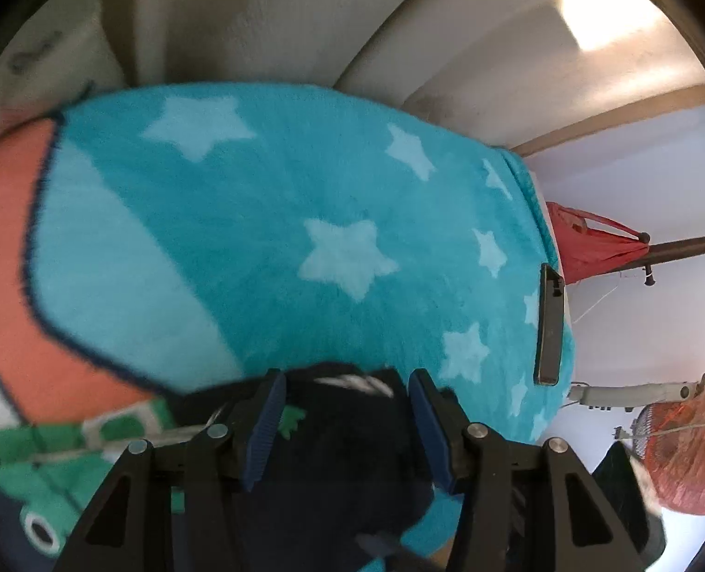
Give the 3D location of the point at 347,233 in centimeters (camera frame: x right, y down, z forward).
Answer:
(-0.3, -3.0, 16.1)

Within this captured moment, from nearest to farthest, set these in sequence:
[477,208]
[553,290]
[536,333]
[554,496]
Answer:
[554,496] < [477,208] < [536,333] < [553,290]

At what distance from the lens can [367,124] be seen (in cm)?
18.3

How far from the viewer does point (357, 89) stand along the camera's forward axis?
19.7 cm

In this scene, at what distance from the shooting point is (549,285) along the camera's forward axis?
32.5 centimetres

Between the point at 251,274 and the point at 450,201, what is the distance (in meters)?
0.171

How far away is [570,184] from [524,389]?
2.352 ft

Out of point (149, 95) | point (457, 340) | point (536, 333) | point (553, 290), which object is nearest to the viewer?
point (149, 95)

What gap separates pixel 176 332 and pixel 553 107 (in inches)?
15.79

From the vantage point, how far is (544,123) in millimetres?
251

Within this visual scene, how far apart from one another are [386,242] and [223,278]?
9.9 cm

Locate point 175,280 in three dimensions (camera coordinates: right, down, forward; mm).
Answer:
(-78, -3, 109)

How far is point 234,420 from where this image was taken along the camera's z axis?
7.9 cm

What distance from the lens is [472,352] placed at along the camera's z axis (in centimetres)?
21.0

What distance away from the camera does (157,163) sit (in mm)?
107

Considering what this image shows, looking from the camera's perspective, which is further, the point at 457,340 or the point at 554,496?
the point at 457,340

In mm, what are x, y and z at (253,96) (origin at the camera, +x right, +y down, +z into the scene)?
(-59, -117, 139)

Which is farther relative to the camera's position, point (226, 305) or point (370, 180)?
point (370, 180)

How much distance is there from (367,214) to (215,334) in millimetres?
110

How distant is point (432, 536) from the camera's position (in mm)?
157

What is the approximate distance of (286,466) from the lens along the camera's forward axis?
0.098 metres

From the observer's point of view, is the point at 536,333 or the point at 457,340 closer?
the point at 457,340

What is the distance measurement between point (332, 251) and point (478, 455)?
12.1 centimetres
